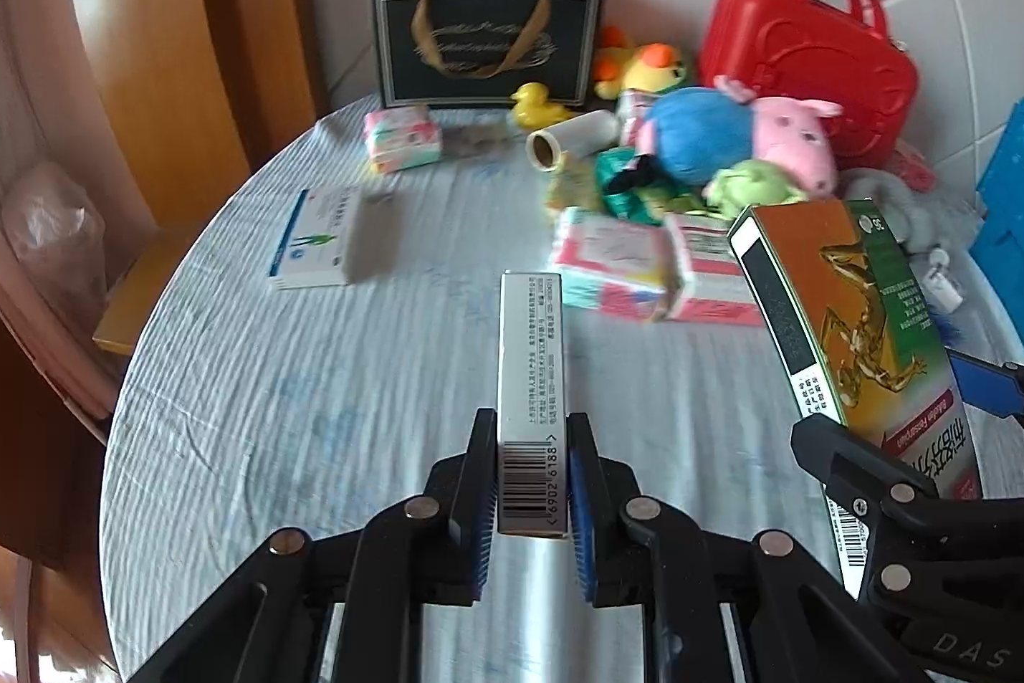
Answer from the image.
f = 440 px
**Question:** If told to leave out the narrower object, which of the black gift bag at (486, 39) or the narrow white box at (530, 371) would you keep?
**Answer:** the black gift bag

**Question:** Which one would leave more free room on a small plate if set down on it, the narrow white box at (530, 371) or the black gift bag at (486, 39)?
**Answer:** the narrow white box

